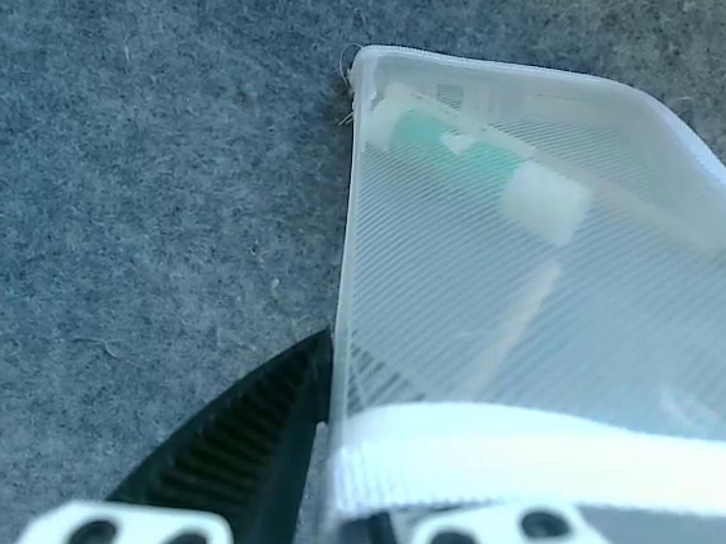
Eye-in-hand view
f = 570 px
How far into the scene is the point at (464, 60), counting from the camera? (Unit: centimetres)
about 25.4 centimetres
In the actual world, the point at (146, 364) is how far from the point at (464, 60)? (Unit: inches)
about 7.8 inches
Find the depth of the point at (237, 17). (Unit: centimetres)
about 24.5 centimetres
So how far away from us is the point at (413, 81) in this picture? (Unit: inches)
about 10.0 inches
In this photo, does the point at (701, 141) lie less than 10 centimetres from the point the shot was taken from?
no
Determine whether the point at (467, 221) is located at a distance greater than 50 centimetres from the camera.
no
